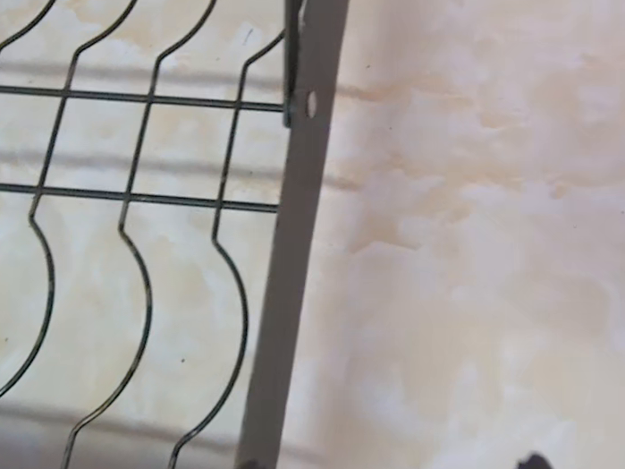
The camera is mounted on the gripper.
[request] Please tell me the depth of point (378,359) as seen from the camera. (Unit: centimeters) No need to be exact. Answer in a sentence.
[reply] From where the picture was taken, point (378,359) is about 22 cm away.
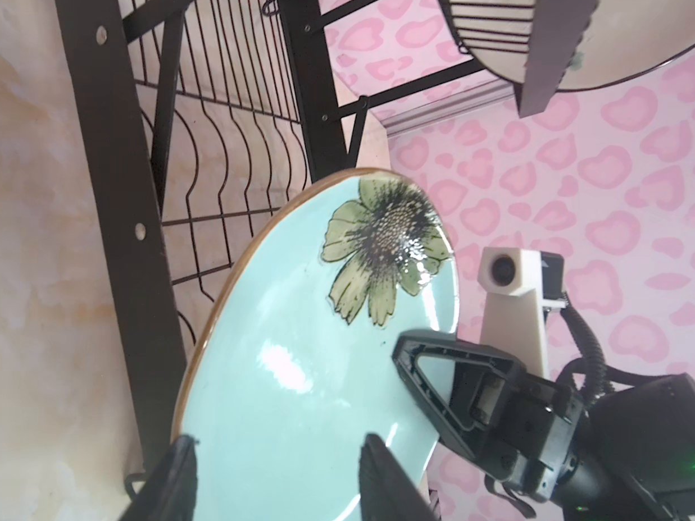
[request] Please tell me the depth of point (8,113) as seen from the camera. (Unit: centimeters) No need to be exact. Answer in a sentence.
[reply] From where the picture was taken, point (8,113) is about 17 cm away.
